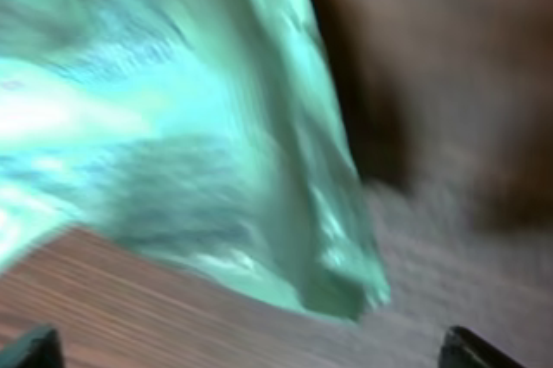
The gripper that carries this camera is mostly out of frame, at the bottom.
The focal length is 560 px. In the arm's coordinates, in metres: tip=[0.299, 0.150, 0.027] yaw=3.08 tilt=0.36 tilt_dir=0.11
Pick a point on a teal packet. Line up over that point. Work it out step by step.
Teal packet: at (185, 161)
Going straight down, the gripper lands at: (303, 236)
Offset right in the picture ≈ -0.013 m
Offset up in the picture ≈ 0.032 m
Picture right, in the arm's axes = (cos(yaw), sin(yaw)) = (cos(3.08), sin(3.08)) = (-0.998, 0.062)
Picture up, in the arm's axes = (-sin(yaw), cos(yaw)) = (-0.062, -0.998)
Move = offset right × picture right + offset up × picture up = -0.013 × (-0.998, 0.062) + 0.032 × (-0.062, -0.998) = (0.011, -0.033) m
Target = tip + move = (0.299, 0.150) + (0.011, -0.033) = (0.310, 0.117) m
Distance to move = √(0.011² + (-0.033)²) = 0.035 m
Lined up already (within 0.02 m)? 0.035 ≥ 0.02, so no
